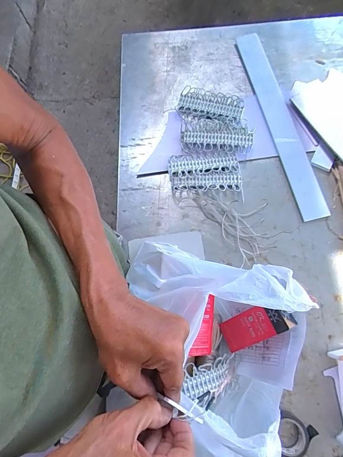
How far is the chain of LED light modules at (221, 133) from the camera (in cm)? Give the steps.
Edge pixels: (180, 134), (253, 137)
Actual span ≈ 14.8 cm
Apparent span = √((253 − 180)² + (137 − 134)²) = 73 px
Focal length ≈ 280 px
Distance from the camera = focal length × actual span ÷ apparent span = 280 × 14.8 ÷ 73 = 56.8 cm
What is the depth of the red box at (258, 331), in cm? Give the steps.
Edge pixels: (225, 341), (290, 313)
Actual span ≈ 10.9 cm
Apparent span = √((290 − 225)² + (341 − 313)²) = 71 px
Distance from the camera = focal length × actual span ÷ apparent span = 280 × 10.9 ÷ 71 = 43.0 cm
